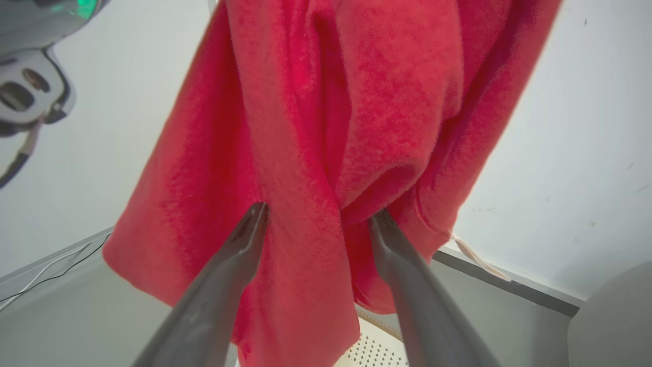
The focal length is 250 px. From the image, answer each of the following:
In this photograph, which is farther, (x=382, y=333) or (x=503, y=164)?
(x=503, y=164)

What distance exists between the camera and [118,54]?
54.0cm

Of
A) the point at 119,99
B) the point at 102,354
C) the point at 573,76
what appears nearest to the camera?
the point at 573,76

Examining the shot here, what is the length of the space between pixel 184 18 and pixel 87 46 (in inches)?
9.49

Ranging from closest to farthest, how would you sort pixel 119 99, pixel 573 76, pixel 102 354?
pixel 573 76 < pixel 102 354 < pixel 119 99

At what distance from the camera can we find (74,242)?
0.60 m

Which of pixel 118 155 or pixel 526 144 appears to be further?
pixel 118 155

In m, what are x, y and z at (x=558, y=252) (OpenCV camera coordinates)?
(0.493, 0.110, 0.512)

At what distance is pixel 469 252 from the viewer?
24.72 inches

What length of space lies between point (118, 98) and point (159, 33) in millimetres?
188

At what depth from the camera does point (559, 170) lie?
0.46 metres

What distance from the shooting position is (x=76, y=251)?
0.61 m

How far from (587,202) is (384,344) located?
0.46 meters

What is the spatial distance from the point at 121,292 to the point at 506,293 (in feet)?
3.12

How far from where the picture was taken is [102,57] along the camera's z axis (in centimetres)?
51.8

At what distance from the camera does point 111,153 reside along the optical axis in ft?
1.99

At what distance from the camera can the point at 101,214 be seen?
0.64 meters

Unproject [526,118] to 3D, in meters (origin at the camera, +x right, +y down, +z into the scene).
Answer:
(0.372, -0.156, 0.456)

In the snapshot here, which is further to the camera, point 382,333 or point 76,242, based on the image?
point 76,242

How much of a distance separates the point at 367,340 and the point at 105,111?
2.505 feet

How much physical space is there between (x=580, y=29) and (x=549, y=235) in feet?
1.24

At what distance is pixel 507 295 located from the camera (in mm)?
609

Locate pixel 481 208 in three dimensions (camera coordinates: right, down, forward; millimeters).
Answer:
(357, 16, 575)
